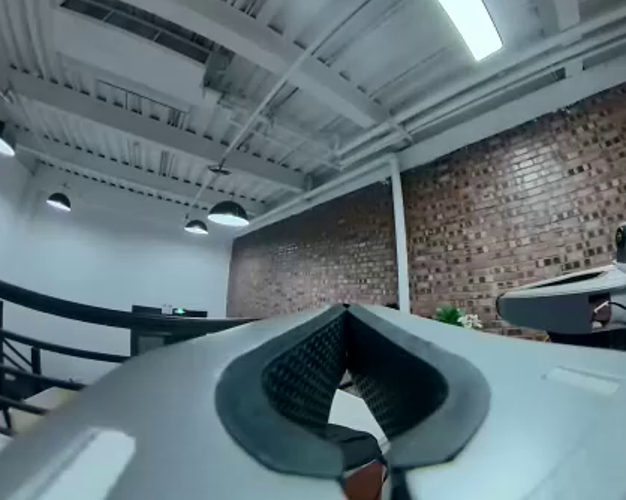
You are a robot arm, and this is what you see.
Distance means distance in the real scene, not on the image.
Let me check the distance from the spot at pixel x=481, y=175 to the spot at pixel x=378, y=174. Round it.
1.2m.
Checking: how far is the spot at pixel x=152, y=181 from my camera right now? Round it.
4.0m.
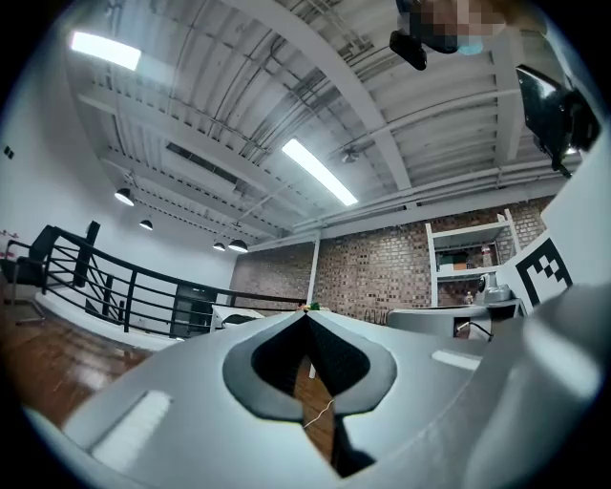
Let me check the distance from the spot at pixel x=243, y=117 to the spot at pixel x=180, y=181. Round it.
2.6m.
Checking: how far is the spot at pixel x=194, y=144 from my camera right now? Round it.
1.5m.
